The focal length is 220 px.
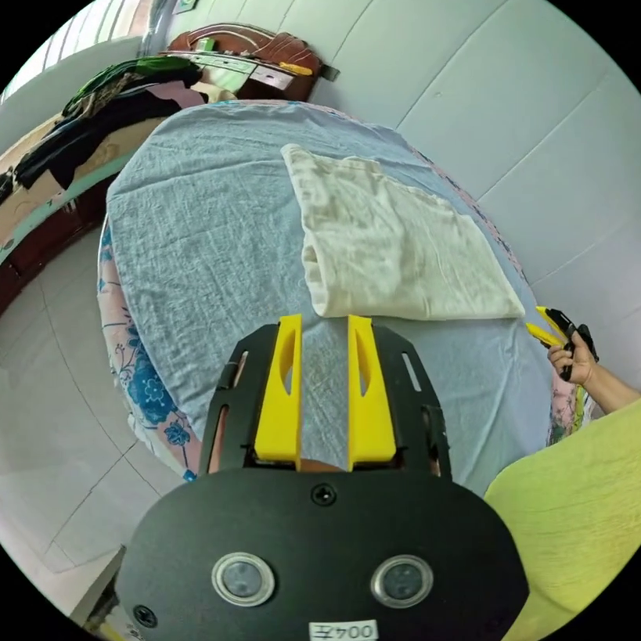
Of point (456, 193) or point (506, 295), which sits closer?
point (506, 295)

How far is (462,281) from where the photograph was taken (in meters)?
0.492

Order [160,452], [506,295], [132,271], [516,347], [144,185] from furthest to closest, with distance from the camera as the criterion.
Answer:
[506,295] → [516,347] → [144,185] → [132,271] → [160,452]

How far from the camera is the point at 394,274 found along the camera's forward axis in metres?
0.366

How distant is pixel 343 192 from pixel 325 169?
0.087 meters

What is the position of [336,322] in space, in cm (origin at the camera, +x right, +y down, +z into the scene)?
(2.1, 0.3, 29.2)

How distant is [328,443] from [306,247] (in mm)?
261

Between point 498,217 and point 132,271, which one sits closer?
point 132,271

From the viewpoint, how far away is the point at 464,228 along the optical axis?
66.1 centimetres

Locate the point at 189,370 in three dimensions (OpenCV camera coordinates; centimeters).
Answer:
(-13.3, 5.1, 19.9)

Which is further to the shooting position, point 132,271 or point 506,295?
point 506,295

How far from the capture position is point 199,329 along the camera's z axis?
22.1cm

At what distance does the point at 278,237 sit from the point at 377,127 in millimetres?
1033

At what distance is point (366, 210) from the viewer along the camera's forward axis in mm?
420

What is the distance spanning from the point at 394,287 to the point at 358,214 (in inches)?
6.58

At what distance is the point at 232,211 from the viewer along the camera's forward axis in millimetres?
307

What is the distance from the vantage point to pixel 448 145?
0.990 meters

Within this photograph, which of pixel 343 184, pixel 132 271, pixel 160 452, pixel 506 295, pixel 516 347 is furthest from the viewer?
pixel 506 295

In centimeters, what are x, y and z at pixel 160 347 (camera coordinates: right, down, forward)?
(-16.6, 2.7, 19.3)

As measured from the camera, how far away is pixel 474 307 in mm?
464

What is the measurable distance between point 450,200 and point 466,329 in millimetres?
708

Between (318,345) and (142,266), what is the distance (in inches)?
9.59

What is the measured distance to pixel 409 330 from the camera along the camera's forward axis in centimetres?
34.6
